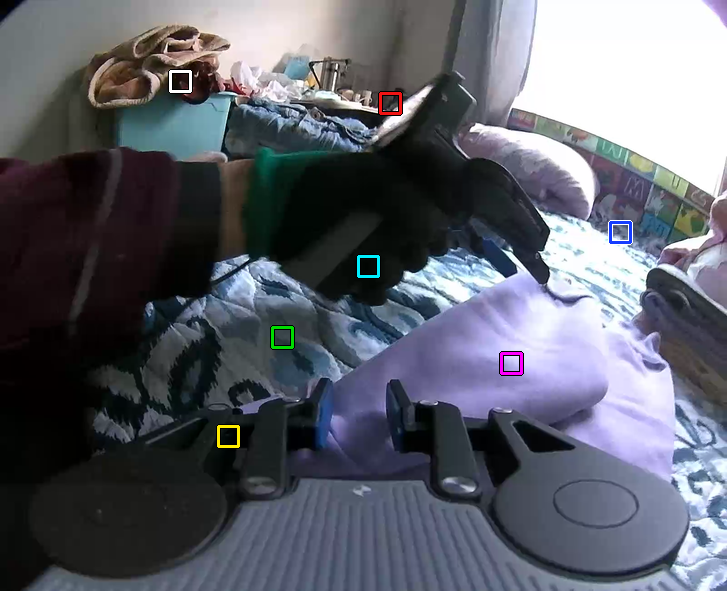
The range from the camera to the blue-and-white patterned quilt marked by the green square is 22 centimetres.
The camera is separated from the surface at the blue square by 118 centimetres.
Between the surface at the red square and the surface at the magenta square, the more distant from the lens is the surface at the red square.
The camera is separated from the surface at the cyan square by 21 centimetres.
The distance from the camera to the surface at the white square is 82 centimetres.
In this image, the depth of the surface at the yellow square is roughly 8 centimetres.
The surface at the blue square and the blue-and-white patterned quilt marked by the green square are 159 centimetres apart.
